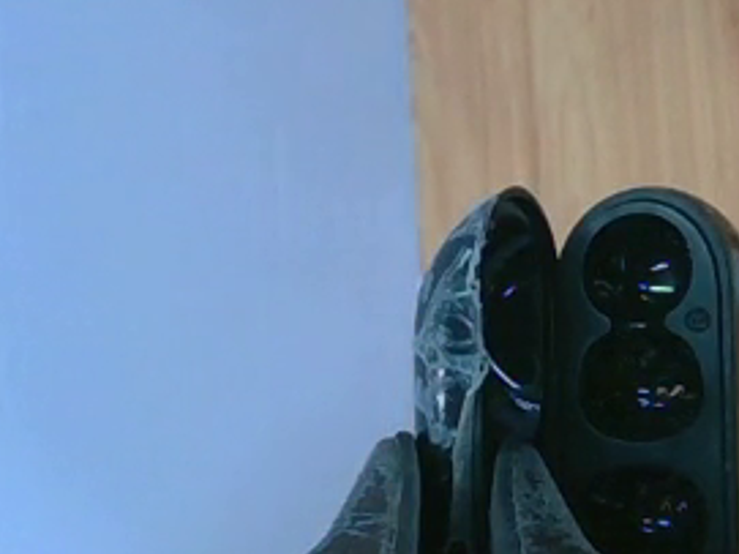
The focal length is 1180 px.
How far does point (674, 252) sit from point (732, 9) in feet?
1.199

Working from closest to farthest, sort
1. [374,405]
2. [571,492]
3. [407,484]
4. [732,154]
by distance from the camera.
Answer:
[407,484] < [571,492] < [732,154] < [374,405]

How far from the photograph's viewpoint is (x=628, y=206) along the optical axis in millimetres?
152

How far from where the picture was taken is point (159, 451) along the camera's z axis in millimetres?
612

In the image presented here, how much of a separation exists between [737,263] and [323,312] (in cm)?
52.2

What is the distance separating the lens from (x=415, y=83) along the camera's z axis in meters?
0.706

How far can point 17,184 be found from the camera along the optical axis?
599 millimetres

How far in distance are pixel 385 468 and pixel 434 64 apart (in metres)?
0.579

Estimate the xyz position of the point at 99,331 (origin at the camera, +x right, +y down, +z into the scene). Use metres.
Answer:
(-0.134, 0.028, 0.606)

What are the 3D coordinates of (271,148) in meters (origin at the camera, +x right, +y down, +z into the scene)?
(-0.053, -0.071, 0.665)

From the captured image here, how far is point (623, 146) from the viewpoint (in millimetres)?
540

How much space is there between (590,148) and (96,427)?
27.9 centimetres

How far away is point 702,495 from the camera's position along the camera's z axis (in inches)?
5.55

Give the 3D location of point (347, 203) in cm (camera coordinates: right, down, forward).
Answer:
(-1.1, -4.2, 68.2)

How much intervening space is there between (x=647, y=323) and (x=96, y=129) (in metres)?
0.511

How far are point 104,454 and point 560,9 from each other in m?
0.316

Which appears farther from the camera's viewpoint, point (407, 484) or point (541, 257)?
point (541, 257)

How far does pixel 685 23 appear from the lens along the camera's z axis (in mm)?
505

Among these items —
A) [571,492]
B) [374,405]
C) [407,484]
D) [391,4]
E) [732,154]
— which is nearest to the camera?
[407,484]

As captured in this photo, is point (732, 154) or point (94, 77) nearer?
point (732, 154)

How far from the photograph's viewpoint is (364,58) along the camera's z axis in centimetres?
70.2

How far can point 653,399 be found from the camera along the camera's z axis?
14.5cm
